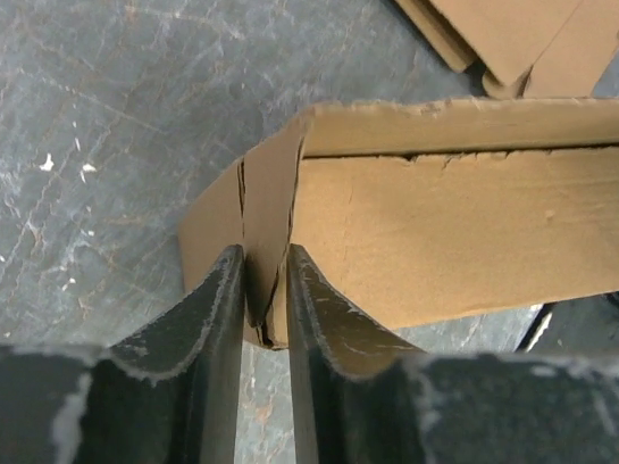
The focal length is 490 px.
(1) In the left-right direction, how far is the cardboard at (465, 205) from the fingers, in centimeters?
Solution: 7.5 centimeters to the right.
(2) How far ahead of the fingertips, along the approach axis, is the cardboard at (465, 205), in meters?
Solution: 0.031 meters.
